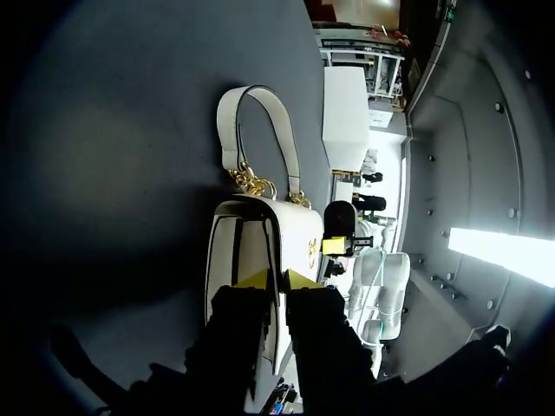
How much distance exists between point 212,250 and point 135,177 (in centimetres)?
6.9

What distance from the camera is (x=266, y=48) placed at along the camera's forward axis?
0.151 metres

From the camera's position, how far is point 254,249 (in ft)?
0.356

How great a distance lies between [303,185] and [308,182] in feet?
0.169

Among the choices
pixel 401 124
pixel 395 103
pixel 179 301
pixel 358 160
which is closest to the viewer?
pixel 179 301

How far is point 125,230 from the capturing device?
0.063 m

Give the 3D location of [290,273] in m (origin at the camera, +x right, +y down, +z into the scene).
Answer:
(0.008, 0.040, 0.104)

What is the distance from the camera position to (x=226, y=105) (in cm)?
10.6

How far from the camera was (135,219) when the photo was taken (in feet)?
0.224

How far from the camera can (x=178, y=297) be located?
9.5 centimetres

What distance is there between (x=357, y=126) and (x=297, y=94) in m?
0.302

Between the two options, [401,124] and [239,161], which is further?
[401,124]

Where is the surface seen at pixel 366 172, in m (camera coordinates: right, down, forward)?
(2.589, -1.001, 4.835)

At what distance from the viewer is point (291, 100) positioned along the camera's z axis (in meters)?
0.249

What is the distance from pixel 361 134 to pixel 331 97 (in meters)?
0.166

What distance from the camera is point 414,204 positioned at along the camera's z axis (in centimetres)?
395.4

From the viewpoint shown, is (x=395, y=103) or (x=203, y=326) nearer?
(x=203, y=326)

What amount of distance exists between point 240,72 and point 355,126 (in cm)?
47.0

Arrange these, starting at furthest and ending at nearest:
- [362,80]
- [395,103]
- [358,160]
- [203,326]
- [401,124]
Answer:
[401,124]
[395,103]
[358,160]
[362,80]
[203,326]

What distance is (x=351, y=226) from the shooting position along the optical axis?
1.104ft

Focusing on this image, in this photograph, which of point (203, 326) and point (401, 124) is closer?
point (203, 326)

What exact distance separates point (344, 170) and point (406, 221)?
15.744ft

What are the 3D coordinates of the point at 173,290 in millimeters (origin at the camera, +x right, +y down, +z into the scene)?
(-64, 52, 92)
